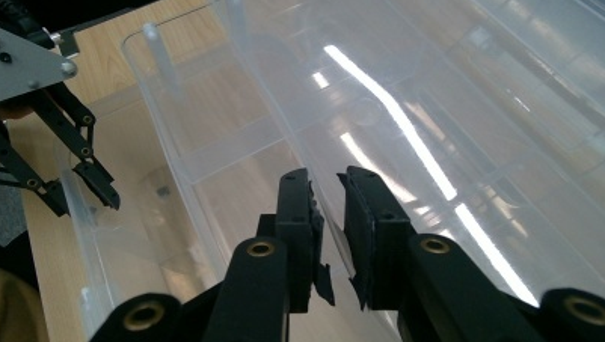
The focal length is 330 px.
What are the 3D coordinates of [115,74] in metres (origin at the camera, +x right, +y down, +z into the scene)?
(-0.227, -0.118, 0.395)

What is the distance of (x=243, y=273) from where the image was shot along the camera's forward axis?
6.1 centimetres

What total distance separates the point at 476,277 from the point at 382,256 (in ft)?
0.068

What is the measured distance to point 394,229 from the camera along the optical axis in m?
0.075

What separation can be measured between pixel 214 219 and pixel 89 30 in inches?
13.06

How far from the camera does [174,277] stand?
286mm

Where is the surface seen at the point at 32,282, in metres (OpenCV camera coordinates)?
(-0.288, 0.119, 0.345)

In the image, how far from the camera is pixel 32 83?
159 mm

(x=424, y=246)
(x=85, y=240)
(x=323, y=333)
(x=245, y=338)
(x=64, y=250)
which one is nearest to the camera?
(x=245, y=338)

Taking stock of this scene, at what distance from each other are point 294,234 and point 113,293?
18.0 centimetres

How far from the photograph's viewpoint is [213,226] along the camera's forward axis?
294mm

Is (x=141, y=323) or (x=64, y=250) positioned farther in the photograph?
(x=64, y=250)

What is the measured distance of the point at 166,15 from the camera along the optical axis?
439 millimetres

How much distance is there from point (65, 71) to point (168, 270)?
0.613 feet

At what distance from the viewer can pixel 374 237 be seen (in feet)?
0.247

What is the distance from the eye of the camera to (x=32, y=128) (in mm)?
363

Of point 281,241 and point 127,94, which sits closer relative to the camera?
point 281,241

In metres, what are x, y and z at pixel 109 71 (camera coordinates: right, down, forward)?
(-0.236, -0.122, 0.396)

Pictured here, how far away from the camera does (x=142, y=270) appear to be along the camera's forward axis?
0.942 feet

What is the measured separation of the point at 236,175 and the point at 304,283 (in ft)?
0.810

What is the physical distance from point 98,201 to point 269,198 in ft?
0.446

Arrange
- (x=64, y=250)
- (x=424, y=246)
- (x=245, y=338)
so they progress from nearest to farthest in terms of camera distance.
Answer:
1. (x=245, y=338)
2. (x=424, y=246)
3. (x=64, y=250)

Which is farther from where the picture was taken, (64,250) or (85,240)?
(64,250)
